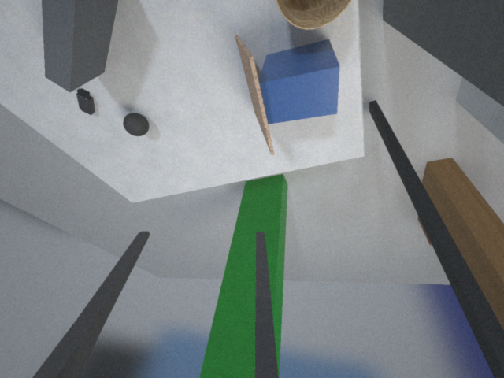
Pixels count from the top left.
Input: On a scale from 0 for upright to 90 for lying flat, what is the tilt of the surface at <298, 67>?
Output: 0 deg.
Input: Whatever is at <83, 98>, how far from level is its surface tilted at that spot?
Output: 6 deg.
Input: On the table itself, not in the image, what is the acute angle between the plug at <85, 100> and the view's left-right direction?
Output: 63 deg.
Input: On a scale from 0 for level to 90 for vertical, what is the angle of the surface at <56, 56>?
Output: 0 deg.
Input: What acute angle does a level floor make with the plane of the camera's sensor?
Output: 50 deg.
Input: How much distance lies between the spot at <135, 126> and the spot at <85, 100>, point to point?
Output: 4.7 in.
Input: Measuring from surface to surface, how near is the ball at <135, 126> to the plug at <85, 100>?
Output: 2.9 in.
